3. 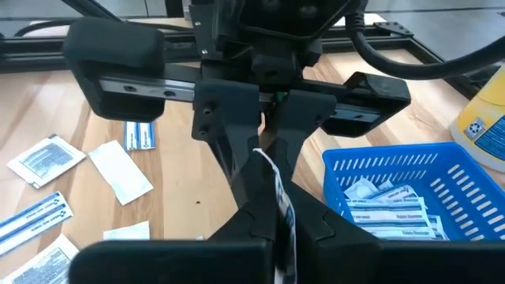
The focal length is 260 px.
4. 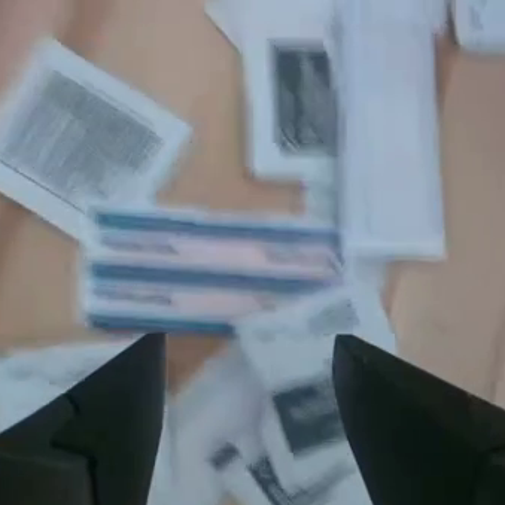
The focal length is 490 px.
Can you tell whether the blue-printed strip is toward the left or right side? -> left
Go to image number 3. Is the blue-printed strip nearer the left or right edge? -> left
